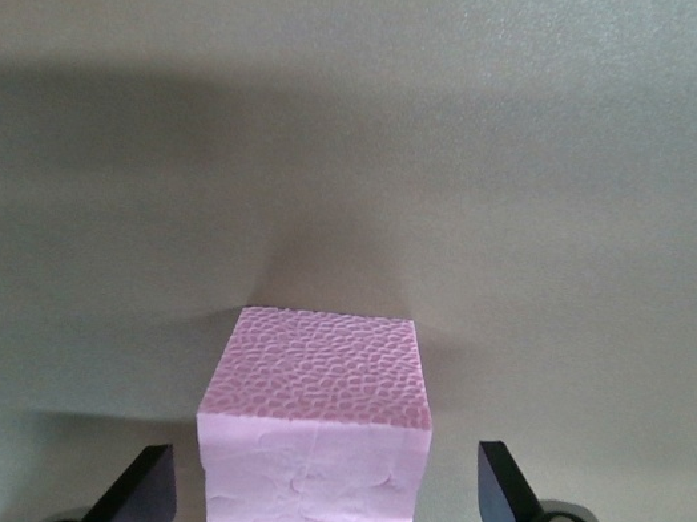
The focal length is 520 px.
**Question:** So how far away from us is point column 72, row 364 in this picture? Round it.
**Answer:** Somewhere near 0.19m.

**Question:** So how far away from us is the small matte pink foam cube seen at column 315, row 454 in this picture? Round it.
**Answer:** Somewhere near 0.13m.

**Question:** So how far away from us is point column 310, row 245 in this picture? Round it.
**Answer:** Somewhere near 0.17m.

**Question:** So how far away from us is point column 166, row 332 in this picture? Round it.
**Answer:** Somewhere near 0.19m.

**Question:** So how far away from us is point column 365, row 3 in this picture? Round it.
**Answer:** Somewhere near 0.14m.

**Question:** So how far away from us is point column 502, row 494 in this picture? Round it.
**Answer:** Somewhere near 0.12m.

